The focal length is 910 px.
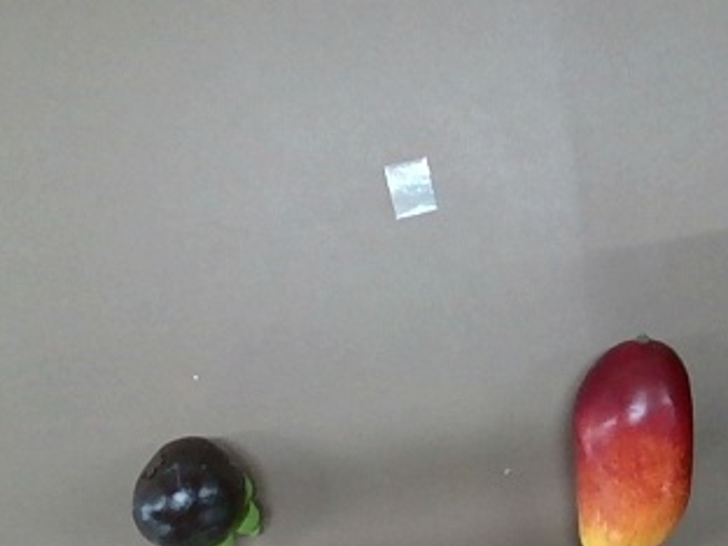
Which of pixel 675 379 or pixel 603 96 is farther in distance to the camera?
pixel 603 96

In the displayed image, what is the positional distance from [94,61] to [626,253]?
314 millimetres

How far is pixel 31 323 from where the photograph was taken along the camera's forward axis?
52.6 centimetres

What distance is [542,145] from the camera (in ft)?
1.651

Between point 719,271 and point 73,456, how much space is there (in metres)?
0.383

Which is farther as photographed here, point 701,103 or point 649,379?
point 701,103

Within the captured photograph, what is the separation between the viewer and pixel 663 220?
1.633 ft

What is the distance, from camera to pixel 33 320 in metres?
0.526

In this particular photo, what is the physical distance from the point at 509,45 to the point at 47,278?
0.289 meters

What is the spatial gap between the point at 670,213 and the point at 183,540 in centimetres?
31.7

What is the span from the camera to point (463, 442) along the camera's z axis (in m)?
0.506

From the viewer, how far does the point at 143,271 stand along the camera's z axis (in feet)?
1.709

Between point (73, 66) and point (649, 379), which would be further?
point (73, 66)

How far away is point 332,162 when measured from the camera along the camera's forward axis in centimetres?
51.2

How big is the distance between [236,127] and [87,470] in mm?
214

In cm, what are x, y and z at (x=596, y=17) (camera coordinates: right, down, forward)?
(12.7, -13.8, 50.1)

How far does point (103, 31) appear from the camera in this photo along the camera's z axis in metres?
0.523

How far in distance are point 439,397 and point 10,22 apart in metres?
0.317

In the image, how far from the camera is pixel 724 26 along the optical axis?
49.5 centimetres

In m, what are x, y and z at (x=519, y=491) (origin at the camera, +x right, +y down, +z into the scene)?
(0.089, 0.125, 0.503)

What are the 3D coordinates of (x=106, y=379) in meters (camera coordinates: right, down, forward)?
(-0.147, 0.062, 0.523)
